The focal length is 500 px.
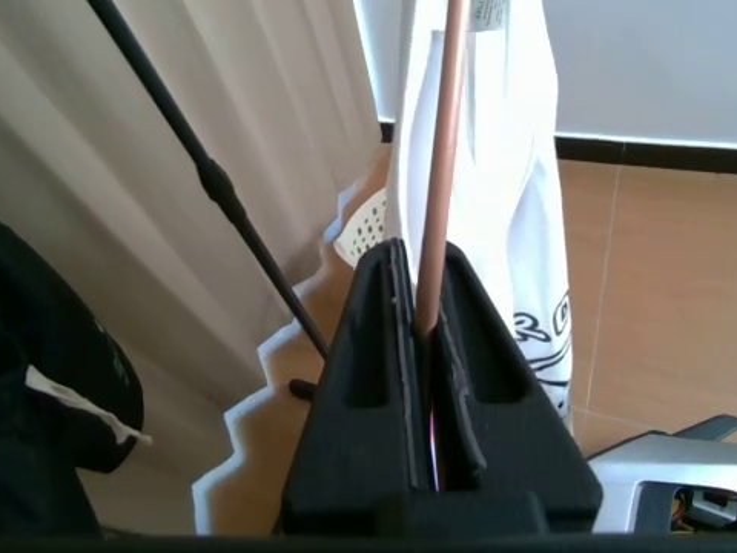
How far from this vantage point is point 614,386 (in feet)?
3.801

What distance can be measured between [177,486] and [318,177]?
80.7 centimetres

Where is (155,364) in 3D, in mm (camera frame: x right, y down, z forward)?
(-408, 169, 954)

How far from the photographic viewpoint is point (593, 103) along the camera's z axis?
55.00 inches

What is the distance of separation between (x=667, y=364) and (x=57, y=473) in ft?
4.013

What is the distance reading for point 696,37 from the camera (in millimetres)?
1140

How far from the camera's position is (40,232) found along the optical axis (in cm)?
68.5

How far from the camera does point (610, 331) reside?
1243 millimetres

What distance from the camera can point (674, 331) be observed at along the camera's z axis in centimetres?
120.0

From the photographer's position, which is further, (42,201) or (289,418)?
(289,418)

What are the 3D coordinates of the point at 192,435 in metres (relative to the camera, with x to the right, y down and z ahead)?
(-0.393, 0.355, 1.110)

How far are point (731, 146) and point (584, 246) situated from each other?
46.5cm

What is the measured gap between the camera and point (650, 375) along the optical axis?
1.154m

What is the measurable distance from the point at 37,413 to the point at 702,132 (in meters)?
1.582

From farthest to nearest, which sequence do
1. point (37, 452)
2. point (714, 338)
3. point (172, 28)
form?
point (714, 338), point (172, 28), point (37, 452)

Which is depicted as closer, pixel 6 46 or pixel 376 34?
pixel 6 46

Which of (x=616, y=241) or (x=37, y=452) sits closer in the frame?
(x=37, y=452)

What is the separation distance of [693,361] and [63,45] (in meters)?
1.356

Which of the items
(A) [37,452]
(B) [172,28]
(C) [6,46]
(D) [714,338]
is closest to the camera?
(A) [37,452]

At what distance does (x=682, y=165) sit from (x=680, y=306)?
0.462m

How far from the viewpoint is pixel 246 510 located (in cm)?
117.6

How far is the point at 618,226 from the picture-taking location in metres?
1.408

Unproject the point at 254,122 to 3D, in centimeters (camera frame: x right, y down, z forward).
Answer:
(-23.3, -31.5, 101.2)
